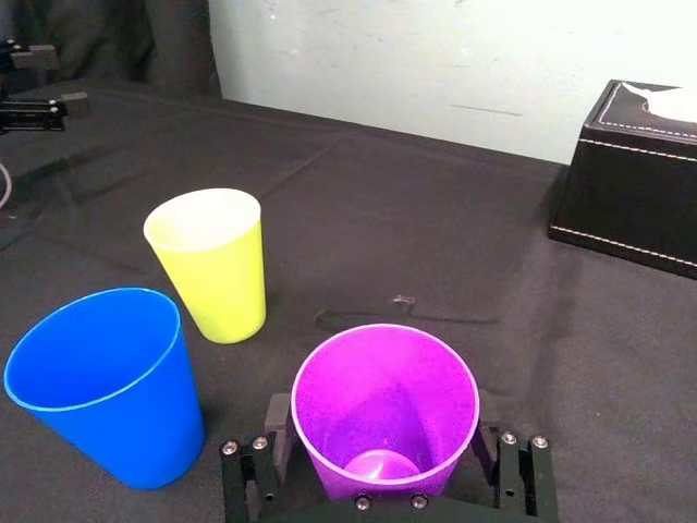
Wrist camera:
Based on the photo, the length of the yellow-green cup at 204,233 is estimated at 9 centimetres.
The yellow-green cup at 204,233 measures 5 centimetres across.
From the image, the width of the blue cup at 100,369 is estimated at 9 centimetres.
The depth of the black leather tissue box at 627,201 is 30 centimetres.
The depth of the purple cup at 386,398 is 18 centimetres.
